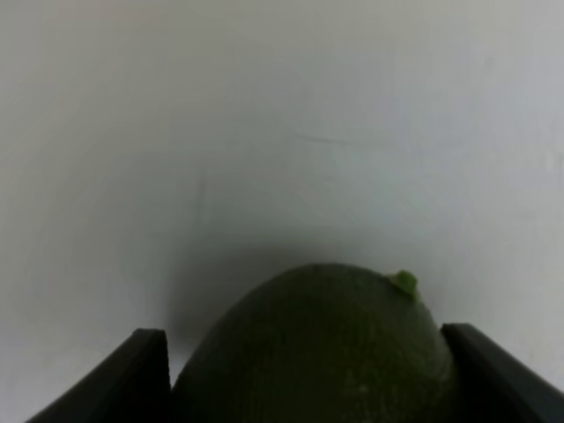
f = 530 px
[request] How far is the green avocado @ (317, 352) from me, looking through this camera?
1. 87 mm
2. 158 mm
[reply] 1. 87 mm
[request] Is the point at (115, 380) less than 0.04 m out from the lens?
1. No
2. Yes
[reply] 1. No
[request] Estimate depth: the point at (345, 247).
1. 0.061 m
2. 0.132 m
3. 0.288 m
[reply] 2. 0.132 m
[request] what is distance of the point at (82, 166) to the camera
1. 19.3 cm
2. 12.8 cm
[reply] 2. 12.8 cm
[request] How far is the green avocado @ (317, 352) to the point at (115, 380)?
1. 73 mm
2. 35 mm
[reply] 2. 35 mm
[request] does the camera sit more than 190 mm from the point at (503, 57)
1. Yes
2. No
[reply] 2. No
